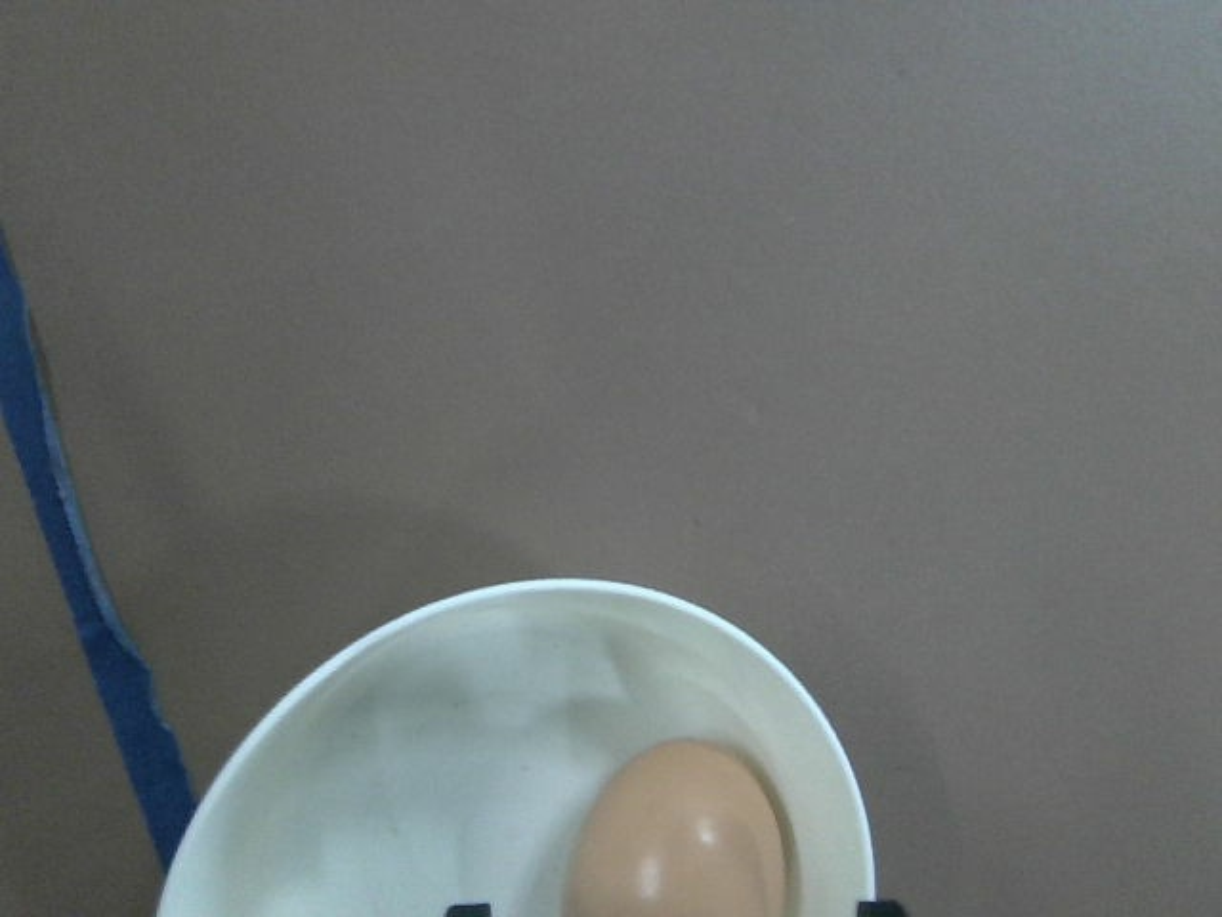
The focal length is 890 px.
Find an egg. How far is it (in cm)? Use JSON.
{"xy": [680, 835], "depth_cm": 17.2}
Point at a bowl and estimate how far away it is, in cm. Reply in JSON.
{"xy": [426, 778], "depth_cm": 18.6}
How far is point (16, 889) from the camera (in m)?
0.168
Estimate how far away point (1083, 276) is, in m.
0.233
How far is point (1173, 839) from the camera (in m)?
0.245
